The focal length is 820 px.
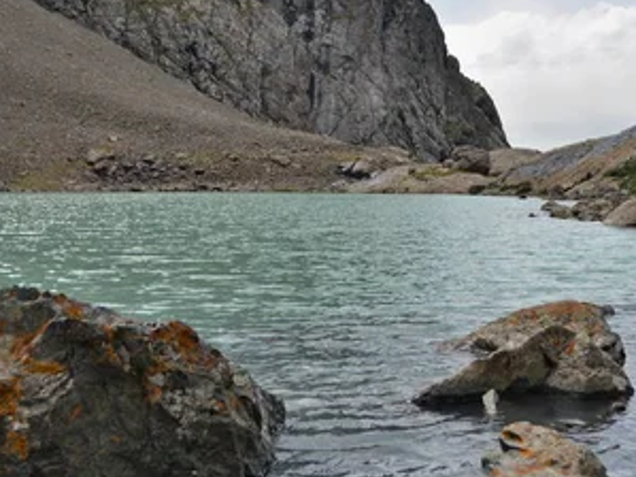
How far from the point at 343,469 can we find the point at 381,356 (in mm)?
7900

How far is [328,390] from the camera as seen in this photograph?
57.0 feet

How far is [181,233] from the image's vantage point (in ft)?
192

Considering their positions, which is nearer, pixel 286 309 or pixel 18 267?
pixel 286 309

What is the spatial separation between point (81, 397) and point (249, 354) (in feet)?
29.3

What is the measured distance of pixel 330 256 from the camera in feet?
146

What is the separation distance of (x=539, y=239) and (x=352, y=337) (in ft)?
124

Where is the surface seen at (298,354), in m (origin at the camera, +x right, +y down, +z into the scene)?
(-0.41, 2.84, 20.81)

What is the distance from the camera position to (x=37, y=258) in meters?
41.3

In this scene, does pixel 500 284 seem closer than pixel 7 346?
No

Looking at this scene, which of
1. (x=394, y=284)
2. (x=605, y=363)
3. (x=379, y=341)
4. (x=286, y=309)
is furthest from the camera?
(x=394, y=284)

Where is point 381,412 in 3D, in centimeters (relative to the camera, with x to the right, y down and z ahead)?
(124, 325, 1579)

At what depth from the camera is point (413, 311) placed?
27.4m

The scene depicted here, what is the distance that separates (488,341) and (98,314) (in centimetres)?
1096

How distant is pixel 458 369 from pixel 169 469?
730cm

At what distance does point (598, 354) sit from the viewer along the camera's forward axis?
1712 cm

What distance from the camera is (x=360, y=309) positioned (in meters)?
27.6

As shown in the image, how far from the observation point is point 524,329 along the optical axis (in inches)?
813

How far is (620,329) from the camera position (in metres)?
24.3

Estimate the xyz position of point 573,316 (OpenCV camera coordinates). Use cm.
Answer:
(645, 198, 2038)

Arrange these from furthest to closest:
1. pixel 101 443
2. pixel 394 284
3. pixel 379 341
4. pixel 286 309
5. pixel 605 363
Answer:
1. pixel 394 284
2. pixel 286 309
3. pixel 379 341
4. pixel 605 363
5. pixel 101 443

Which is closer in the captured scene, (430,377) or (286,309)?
(430,377)

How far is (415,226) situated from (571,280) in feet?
117
